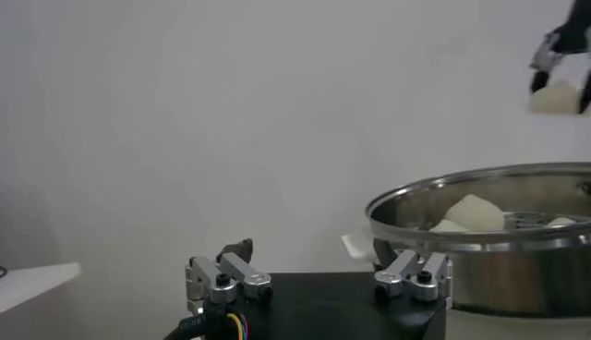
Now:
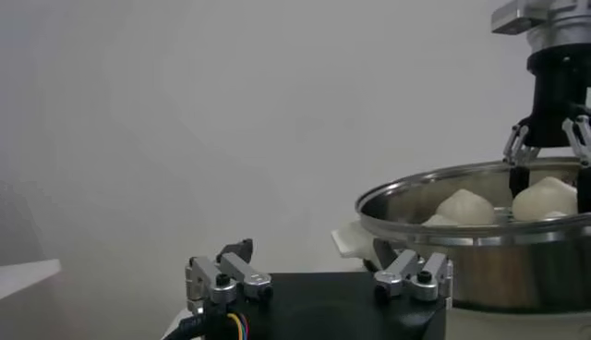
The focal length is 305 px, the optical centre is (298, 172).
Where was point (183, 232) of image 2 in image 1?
[195, 236]
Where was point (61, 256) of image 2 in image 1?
[76, 259]
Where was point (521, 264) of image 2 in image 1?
[528, 270]
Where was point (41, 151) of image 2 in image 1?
[59, 158]
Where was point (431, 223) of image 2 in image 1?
[440, 228]
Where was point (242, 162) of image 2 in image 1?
[252, 167]
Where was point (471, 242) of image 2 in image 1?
[479, 248]
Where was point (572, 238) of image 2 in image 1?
[578, 245]
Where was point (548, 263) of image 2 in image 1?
[556, 269]
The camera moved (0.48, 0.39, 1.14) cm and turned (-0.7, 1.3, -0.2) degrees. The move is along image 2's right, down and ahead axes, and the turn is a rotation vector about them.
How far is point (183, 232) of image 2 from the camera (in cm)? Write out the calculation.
Match in image 1: (195, 236)
Lens distortion: small
Corrected for the turn = (195, 236) rotated by (0.7, -1.3, 0.2) degrees = (187, 232)
Parallax in x = 187 - 183 = 4 px, too small to triangulate
Estimated depth ≈ 68.5 cm
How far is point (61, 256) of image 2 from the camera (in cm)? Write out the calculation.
Match in image 1: (76, 259)
Lens distortion: small
Corrected for the turn = (76, 259) rotated by (0.7, -1.3, 0.2) degrees = (66, 256)
Parallax in x = 66 - 61 = 5 px, too small to triangulate
Estimated depth ≈ 68.0 cm
